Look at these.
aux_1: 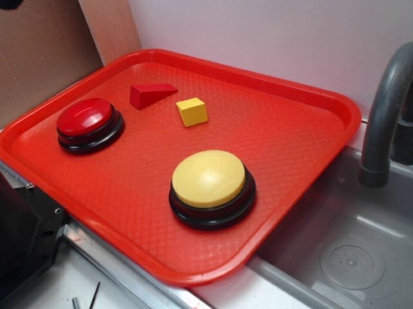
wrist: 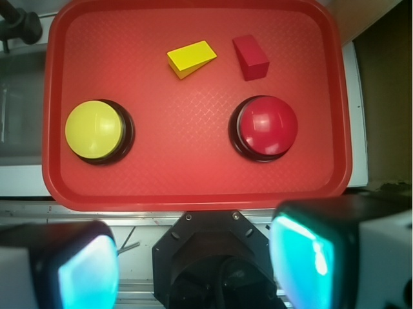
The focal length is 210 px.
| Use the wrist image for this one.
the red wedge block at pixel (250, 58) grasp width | 1.3 in |
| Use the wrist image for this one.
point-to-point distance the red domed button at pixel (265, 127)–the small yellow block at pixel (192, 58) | 5.1 in |
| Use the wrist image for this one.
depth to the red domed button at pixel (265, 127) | 10.0 in |
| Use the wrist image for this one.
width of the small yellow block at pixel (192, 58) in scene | 1.3 in |
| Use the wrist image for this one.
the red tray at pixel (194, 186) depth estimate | 11.1 in |
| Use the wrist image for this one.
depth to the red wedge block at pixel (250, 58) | 10.7 in |
